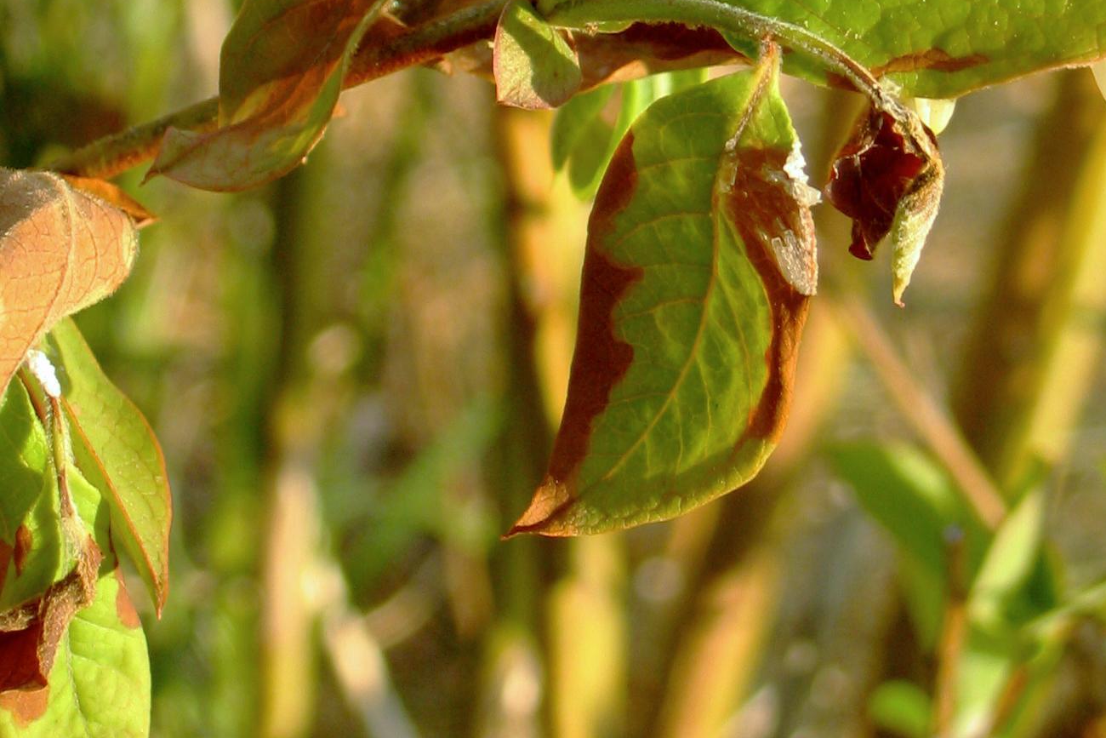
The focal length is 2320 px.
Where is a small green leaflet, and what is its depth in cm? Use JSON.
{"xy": [685, 311], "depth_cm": 18.3}
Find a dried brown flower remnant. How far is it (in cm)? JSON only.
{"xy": [889, 186], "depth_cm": 17.8}
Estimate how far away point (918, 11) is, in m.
0.180
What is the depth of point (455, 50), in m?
0.190
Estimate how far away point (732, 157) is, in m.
0.183
